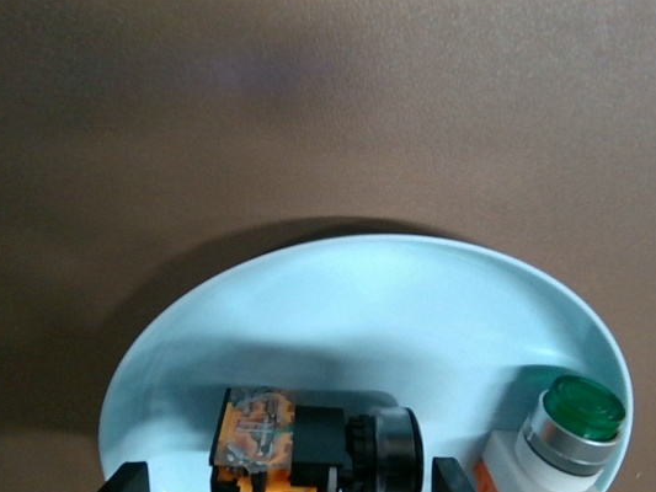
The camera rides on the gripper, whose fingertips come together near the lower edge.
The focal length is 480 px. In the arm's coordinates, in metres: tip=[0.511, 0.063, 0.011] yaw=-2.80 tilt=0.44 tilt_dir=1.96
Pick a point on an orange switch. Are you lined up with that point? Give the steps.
Orange switch: at (313, 456)
Spot straight below the gripper: (294, 469)
Error right in the picture ≈ 0.007 m
Error up in the picture ≈ 0.017 m
Picture right, in the arm's axes = (cos(yaw), sin(yaw)) = (cos(-2.80), sin(-2.80)) = (-0.942, -0.335)
Picture up, in the arm's axes = (-sin(yaw), cos(yaw)) = (0.335, -0.942)
Move = error right × picture right + error up × picture up = 0.007 × (-0.942, -0.335) + 0.017 × (0.335, -0.942) = (-0.001, -0.018) m
New position = tip + move = (0.511, 0.063) + (-0.001, -0.018) = (0.510, 0.045) m
Distance to move = √((-0.001)² + (-0.018)²) = 0.018 m
Lined up (within 0.02 m)? 0.018 < 0.02, so yes
